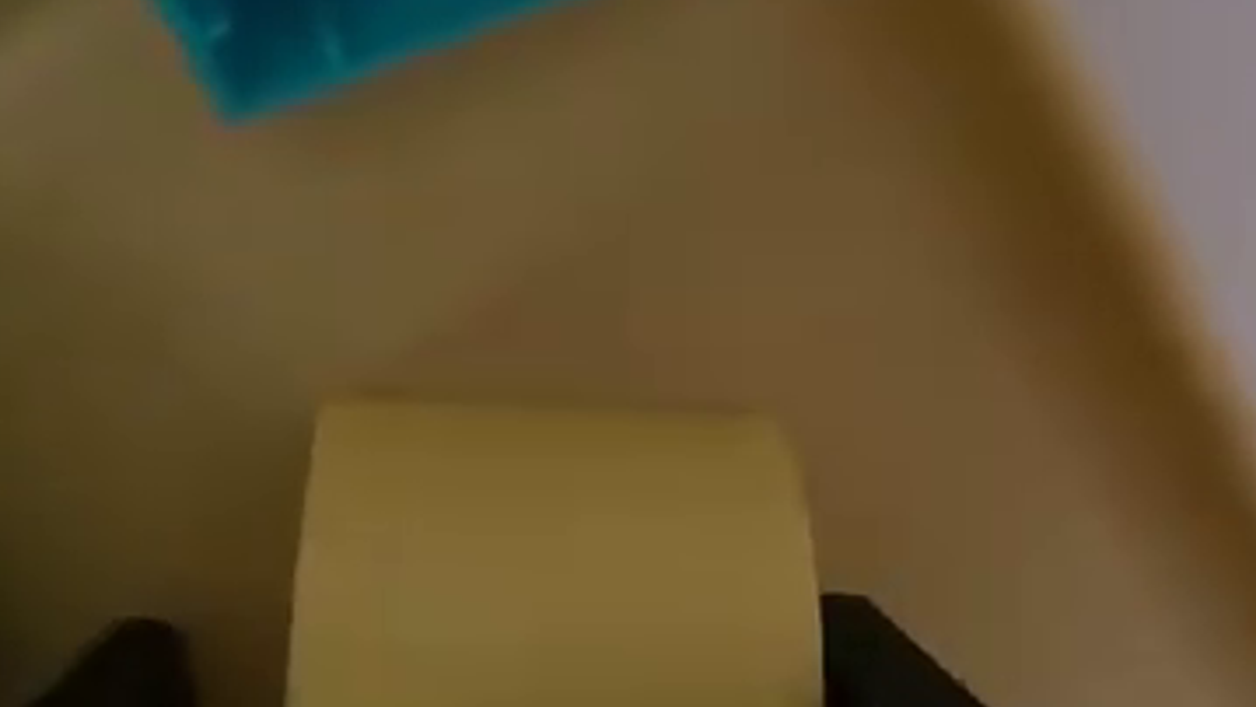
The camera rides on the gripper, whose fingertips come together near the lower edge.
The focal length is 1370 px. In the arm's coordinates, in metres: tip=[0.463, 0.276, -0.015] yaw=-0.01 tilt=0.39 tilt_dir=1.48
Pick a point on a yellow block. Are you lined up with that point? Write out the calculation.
Yellow block: at (554, 680)
Going straight down, the gripper lands at: (498, 684)
Offset right in the picture ≈ 0.003 m
Offset up in the picture ≈ 0.005 m
Picture right, in the arm's axes = (cos(yaw), sin(yaw)) = (cos(-0.01), sin(-0.01)) = (1.000, -0.010)
Picture up, in the arm's axes = (-sin(yaw), cos(yaw)) = (0.010, 1.000)
Move = offset right * picture right + offset up * picture up = 0.003 * (1.000, -0.010) + 0.005 * (0.010, 1.000) = (0.003, 0.005) m
New position = tip + move = (0.463, 0.276) + (0.003, 0.005) = (0.466, 0.281) m
Distance to move = sqrt(0.003^2 + 0.005^2) = 0.006 m
Lined up (within 0.02 m)? 0.006 < 0.02, so yes
